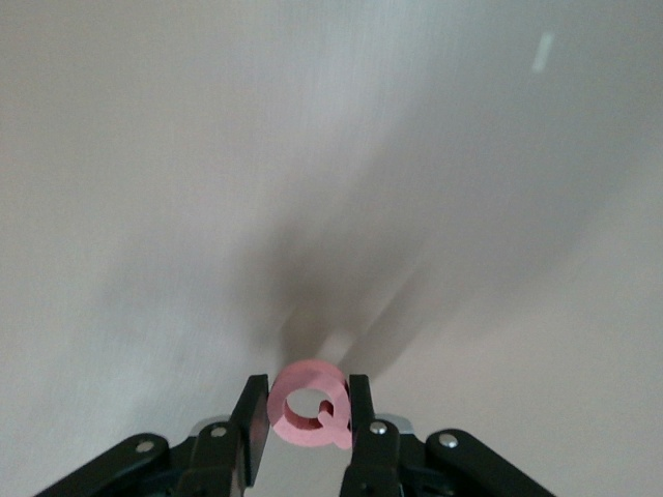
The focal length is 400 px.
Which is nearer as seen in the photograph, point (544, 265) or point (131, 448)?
point (131, 448)

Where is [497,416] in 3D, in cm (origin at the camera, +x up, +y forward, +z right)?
(-7.8, 18.6, 7.7)

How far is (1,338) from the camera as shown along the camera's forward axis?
17.2 cm

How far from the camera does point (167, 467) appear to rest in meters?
0.11

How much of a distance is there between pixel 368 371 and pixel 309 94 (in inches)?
4.74

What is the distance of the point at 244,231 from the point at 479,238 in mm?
99

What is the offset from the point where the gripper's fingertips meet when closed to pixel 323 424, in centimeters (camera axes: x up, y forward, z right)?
(-0.6, -1.4, 0.7)

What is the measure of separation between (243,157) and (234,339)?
78 millimetres

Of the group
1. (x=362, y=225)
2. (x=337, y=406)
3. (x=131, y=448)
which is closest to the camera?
(x=131, y=448)

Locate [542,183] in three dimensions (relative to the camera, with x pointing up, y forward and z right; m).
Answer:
(0.028, 0.167, 0.087)

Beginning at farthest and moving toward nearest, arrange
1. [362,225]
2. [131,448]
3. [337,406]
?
[362,225], [337,406], [131,448]

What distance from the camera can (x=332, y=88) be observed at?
158mm

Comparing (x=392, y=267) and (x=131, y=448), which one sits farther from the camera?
(x=392, y=267)

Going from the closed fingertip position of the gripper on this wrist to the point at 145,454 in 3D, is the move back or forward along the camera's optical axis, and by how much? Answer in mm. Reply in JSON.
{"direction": "back", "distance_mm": 59}

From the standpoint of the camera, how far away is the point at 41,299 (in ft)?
0.56

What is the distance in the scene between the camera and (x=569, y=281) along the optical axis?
17.5 cm

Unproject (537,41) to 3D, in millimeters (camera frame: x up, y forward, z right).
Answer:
(82, 156, 80)

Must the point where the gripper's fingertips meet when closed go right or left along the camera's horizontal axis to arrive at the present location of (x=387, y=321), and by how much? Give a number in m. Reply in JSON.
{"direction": "right", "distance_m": 0.035}

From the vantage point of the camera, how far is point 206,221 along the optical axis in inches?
6.53

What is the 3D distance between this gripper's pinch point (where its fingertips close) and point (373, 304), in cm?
4.7

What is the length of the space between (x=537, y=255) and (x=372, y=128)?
3.51 inches

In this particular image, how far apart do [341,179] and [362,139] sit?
0.02 m

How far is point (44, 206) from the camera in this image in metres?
0.16

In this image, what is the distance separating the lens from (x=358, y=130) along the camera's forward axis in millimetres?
161

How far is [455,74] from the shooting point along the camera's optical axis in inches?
6.22

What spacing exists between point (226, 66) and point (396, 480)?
151 mm
